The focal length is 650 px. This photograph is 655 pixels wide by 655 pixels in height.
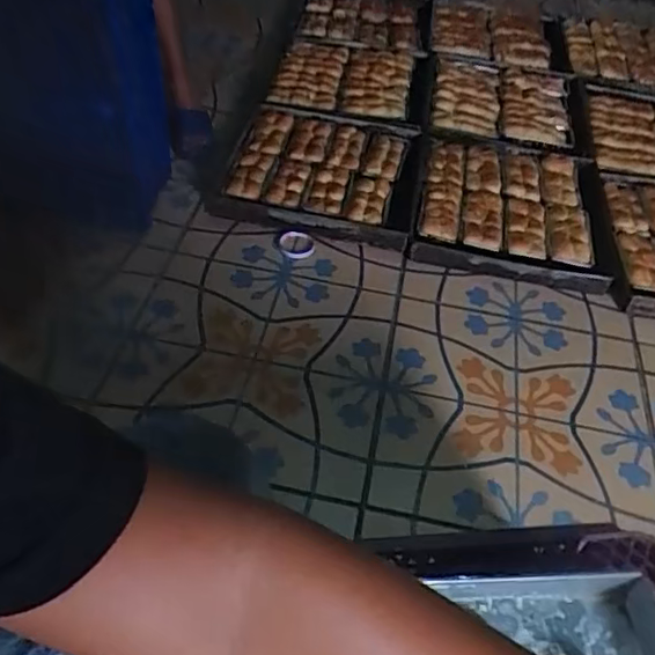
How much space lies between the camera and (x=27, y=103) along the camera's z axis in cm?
128.2

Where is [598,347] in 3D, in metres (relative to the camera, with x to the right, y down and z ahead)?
(0.554, 0.041, 1.329)

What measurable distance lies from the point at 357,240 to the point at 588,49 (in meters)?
1.200

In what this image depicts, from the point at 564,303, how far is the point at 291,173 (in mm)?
713

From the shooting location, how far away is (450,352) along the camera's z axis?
1.296 metres

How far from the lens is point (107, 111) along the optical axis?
1.337 meters

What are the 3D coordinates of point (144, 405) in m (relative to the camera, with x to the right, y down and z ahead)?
(-0.332, 0.141, 1.179)

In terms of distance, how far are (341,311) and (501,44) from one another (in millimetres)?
1357

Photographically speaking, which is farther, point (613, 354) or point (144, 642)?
point (613, 354)

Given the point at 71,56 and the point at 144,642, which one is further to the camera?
the point at 71,56

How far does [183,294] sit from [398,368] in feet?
1.566

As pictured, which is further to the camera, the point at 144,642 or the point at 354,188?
the point at 354,188

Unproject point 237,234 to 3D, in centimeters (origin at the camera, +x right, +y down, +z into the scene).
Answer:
(-20.7, -21.5, 150.2)

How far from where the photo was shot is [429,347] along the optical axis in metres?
1.309

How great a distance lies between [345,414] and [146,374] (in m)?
0.380

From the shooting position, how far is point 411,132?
1748 mm

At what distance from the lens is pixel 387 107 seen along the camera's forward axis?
6.278 feet

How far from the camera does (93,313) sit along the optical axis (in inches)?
52.81

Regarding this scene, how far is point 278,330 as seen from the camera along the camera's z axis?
4.335 feet

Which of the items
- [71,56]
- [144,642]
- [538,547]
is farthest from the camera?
[71,56]

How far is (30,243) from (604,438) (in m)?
1.241

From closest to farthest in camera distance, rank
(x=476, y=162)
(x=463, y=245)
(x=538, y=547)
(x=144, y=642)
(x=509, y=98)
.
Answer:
(x=144, y=642), (x=538, y=547), (x=463, y=245), (x=476, y=162), (x=509, y=98)

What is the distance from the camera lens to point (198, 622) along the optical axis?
264 mm
